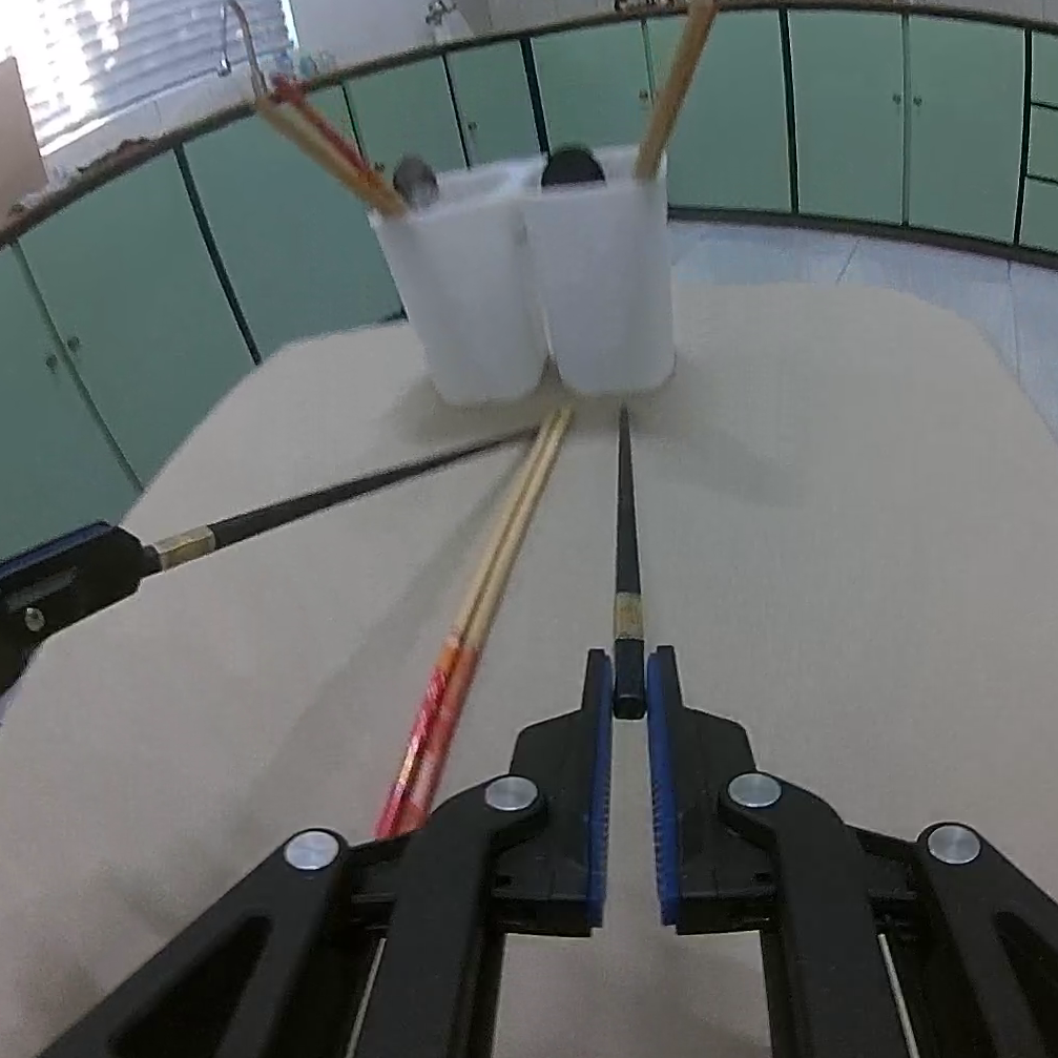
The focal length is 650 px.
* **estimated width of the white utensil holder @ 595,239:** 6.7 cm.
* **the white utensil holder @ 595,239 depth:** 28.3 cm.
